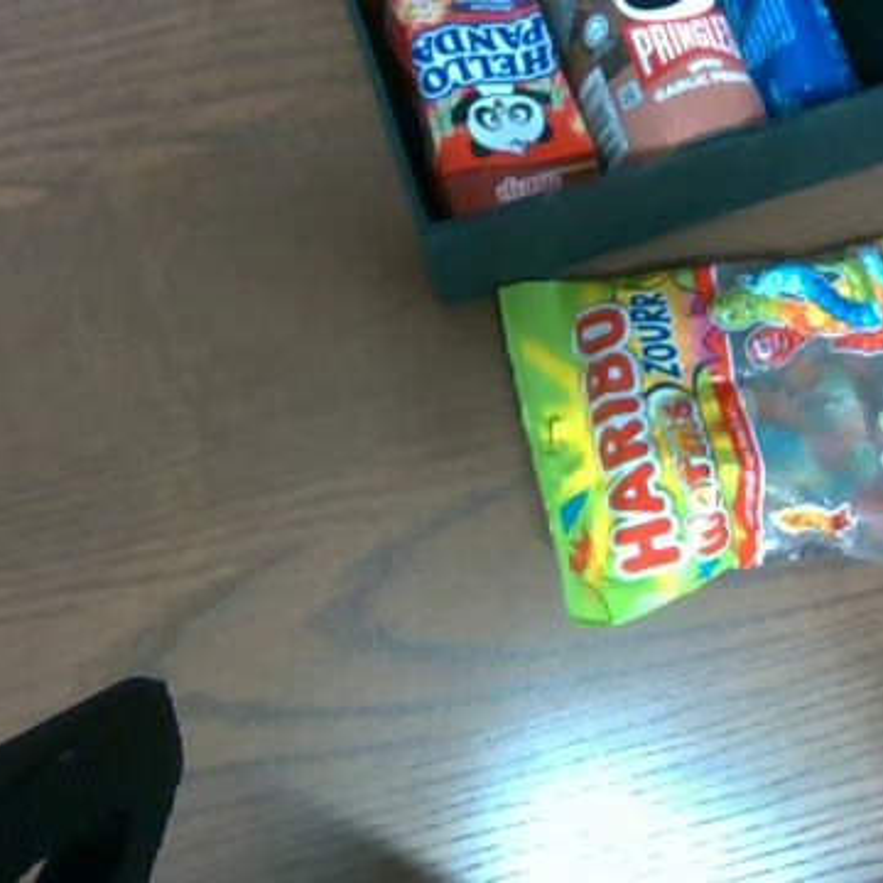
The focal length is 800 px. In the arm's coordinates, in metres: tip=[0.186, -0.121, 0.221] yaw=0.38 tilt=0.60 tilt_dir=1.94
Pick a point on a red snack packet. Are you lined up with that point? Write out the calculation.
Red snack packet: at (511, 143)
Where the gripper would land if lowered vertically: (531, 605)
Offset right in the picture ≈ -0.009 m
Offset up in the picture ≈ 0.173 m
Picture right, in the arm's axes = (cos(yaw), sin(yaw)) = (cos(0.38), sin(0.38)) = (0.929, 0.371)
Picture up, in the arm's axes = (-sin(yaw), cos(yaw)) = (-0.371, 0.929)
Move = offset right * picture right + offset up * picture up = -0.009 * (0.929, 0.371) + 0.173 * (-0.371, 0.929) = (-0.073, 0.157) m
Goal = tip + move = (0.186, -0.121) + (-0.073, 0.157) = (0.113, 0.036) m
Length of the move = sqrt((-0.073)^2 + 0.157^2) = 0.173 m
Lined up (within 0.02 m)? 0.173 >= 0.02, so no
